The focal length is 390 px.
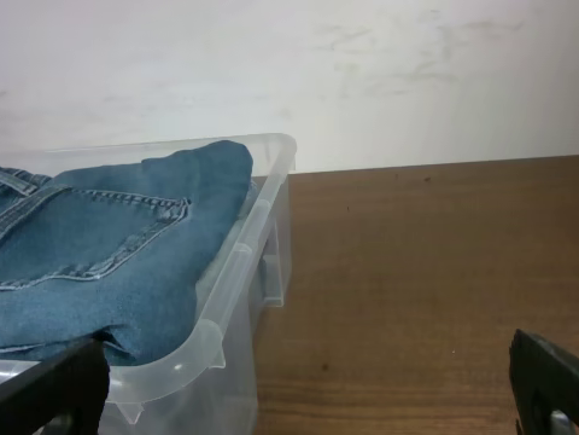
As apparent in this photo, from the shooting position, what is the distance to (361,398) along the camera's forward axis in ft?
0.90

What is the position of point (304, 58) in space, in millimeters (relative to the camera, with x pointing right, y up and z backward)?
(21, 220, -541)

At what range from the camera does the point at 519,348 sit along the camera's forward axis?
8.8 centimetres

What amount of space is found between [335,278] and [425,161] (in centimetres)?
29.8

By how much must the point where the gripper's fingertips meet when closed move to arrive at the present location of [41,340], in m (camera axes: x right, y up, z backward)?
(-0.124, -0.026, -0.099)

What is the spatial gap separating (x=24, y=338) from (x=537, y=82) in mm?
620

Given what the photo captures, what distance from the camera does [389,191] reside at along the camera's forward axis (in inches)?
21.37

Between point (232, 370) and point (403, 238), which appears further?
point (403, 238)

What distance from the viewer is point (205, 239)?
259 mm

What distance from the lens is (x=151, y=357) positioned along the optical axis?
0.19 metres

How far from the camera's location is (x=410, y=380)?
28.2 centimetres

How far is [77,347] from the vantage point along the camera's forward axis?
0.09 meters

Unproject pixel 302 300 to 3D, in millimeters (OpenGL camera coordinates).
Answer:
(12, -78, -371)

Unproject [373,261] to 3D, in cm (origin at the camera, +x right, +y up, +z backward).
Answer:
(8.8, -4.6, -40.9)

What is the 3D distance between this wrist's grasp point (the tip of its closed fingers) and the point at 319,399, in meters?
0.21

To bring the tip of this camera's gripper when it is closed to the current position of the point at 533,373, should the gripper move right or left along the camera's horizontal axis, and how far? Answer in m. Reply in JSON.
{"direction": "right", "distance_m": 0.051}

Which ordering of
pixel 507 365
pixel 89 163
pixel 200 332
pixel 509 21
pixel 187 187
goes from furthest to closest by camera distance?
pixel 509 21
pixel 89 163
pixel 187 187
pixel 507 365
pixel 200 332

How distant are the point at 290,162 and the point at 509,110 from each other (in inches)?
15.51

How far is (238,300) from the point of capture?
0.18m

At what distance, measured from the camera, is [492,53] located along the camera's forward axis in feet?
1.67

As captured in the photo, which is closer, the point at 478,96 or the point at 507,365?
the point at 507,365

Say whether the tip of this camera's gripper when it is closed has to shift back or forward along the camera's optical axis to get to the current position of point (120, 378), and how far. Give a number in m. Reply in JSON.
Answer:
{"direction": "forward", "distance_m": 0.050}

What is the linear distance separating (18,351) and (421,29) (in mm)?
537

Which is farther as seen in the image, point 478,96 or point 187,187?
point 478,96

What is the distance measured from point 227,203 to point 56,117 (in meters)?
0.48

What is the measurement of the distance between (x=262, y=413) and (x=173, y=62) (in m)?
0.48

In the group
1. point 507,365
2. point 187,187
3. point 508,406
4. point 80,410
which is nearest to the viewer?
point 80,410
